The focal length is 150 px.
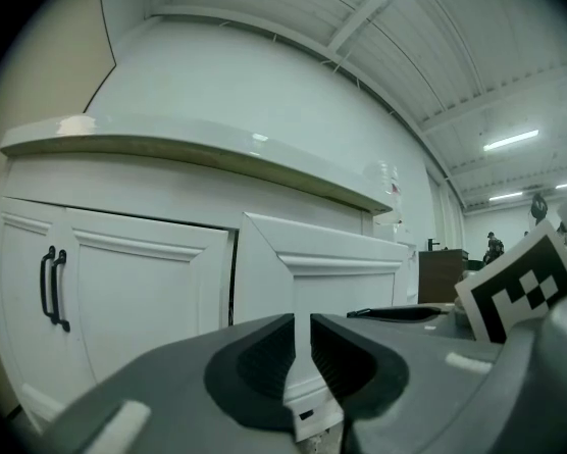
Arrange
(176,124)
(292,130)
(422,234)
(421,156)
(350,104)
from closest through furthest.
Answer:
(176,124)
(292,130)
(350,104)
(422,234)
(421,156)

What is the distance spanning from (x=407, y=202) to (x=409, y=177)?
0.430 meters

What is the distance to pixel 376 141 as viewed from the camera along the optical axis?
49.91 inches

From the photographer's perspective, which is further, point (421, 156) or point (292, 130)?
point (421, 156)

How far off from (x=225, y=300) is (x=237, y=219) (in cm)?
12.3

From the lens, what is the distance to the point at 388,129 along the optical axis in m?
1.466

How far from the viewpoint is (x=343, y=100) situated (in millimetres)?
1187

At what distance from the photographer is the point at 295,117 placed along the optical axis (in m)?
0.911

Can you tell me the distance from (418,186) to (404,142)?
668 millimetres

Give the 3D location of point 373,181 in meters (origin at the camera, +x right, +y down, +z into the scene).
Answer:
(0.599, -0.320, 0.914)

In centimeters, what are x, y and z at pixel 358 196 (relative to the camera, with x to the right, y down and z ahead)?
(15.5, -6.6, 29.6)

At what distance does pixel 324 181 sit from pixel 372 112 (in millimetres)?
1934

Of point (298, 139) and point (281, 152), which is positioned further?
point (298, 139)

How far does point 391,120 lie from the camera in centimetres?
158.8

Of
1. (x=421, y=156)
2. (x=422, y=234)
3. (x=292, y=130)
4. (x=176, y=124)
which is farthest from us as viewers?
(x=421, y=156)

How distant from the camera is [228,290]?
0.695ft

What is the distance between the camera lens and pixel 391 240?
27.35 inches

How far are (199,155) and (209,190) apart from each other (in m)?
0.054

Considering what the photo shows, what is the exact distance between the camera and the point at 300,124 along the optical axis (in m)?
0.917

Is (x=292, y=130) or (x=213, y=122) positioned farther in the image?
(x=292, y=130)

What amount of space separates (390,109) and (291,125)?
1919 millimetres

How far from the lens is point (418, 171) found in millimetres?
1671

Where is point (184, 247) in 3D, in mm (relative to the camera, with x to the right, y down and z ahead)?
(-141, 27, 201)
